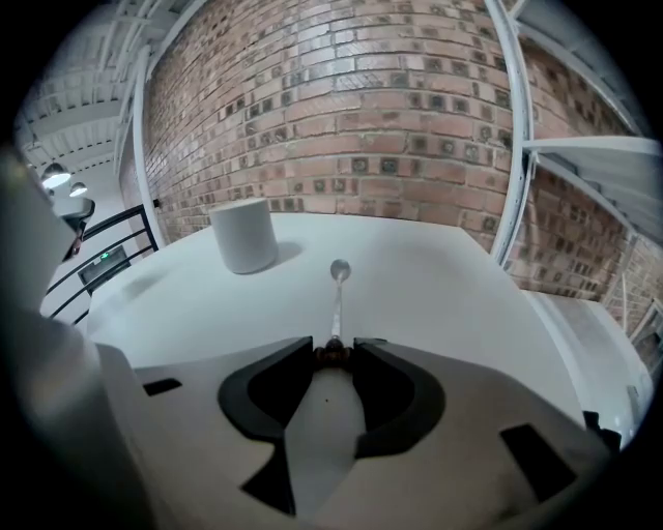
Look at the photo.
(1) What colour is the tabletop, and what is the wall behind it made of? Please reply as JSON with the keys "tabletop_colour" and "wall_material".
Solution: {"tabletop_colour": "white", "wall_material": "brick"}
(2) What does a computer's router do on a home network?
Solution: A router passes data between the devices on a home network and the internet.
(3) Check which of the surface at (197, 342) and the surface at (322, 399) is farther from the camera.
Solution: The surface at (197, 342).
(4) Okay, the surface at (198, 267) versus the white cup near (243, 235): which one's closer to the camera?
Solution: The white cup near (243, 235).
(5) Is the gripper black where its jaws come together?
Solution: Yes, it's black.
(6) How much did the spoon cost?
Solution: Can't tell from the photo.
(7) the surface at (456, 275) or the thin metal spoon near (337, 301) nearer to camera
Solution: The thin metal spoon near (337, 301).
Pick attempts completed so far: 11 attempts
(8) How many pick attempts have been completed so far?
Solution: So far, 11 pick attempts have been completed.
